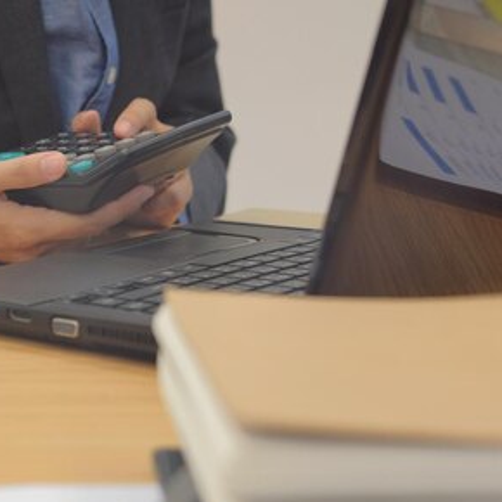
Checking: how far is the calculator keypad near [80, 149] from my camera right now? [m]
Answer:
Measured from the camera, the calculator keypad near [80, 149] is 1.055 metres away.
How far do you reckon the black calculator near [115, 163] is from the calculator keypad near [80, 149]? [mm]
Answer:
The actual distance between the black calculator near [115, 163] and the calculator keypad near [80, 149] is close to 55 millimetres.
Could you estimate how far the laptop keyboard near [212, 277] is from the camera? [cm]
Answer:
The distance from the camera to the laptop keyboard near [212, 277] is 92.5 centimetres.
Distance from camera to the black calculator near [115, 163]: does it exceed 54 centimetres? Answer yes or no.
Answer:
Yes
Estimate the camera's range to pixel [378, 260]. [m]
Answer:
Looking through the camera, pixel [378, 260] is about 0.833 metres away.
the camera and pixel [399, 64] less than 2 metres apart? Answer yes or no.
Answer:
Yes
